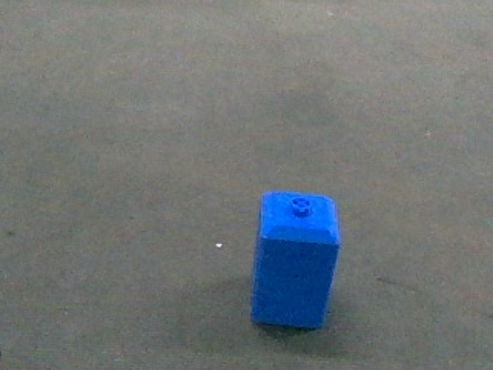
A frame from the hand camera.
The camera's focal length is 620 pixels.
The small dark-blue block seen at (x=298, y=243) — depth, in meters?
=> 0.344
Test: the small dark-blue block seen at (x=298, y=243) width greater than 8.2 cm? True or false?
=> false
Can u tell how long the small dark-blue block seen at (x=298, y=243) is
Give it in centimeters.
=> 8.1
